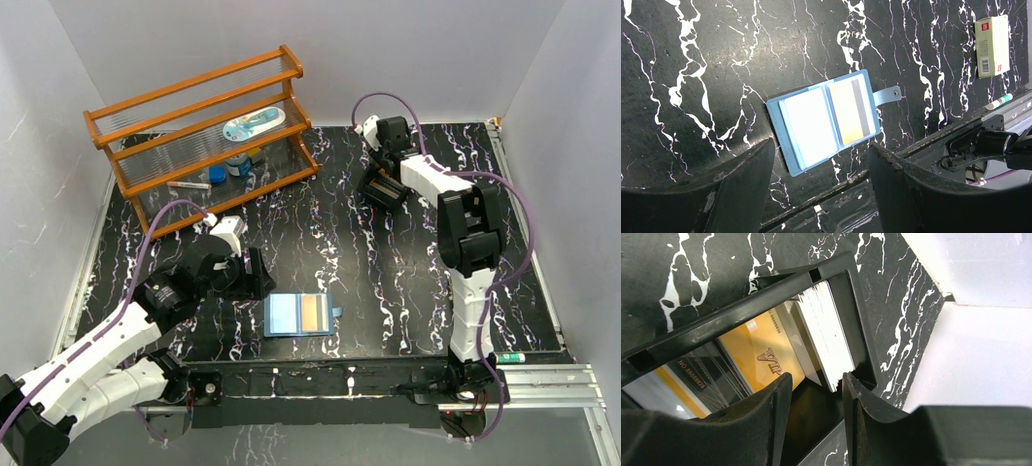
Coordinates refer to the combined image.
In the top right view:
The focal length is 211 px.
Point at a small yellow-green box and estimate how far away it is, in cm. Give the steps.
Pixel: (992, 46)
Edge pixels: (990, 17), (994, 76)
Apparent span = sqrt((994 - 990)^2 + (76 - 17)^2) = 59 px
Real span: about 11.2 cm
Depth = focal length * real span / apparent span = 211 * 11.2 / 59 = 40.1 cm
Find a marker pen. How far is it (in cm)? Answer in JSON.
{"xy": [998, 102], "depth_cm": 49.1}
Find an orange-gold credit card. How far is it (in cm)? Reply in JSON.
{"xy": [849, 114], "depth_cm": 29.9}
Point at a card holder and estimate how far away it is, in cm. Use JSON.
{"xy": [829, 121], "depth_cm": 28.6}
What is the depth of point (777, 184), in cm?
27.6
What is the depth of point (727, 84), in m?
0.238
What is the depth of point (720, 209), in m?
0.073
